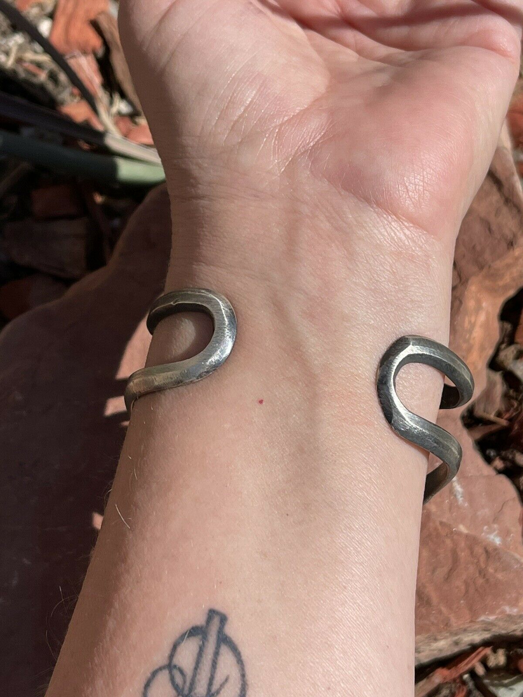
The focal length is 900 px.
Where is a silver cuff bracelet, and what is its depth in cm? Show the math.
Pixel: (416, 422)
Opposite edges: (411, 336), (442, 488)
Apparent size = sqrt((442 - 411)^2 + (488 - 336)^2) = 155 px
True size: about 2.9 cm
Distance from the camera = focal length * true size / apparent size = 900 * 2.9 / 155 = 16.8 cm
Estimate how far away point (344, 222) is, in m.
0.179
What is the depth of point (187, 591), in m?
0.150
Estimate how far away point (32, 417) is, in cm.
21.9
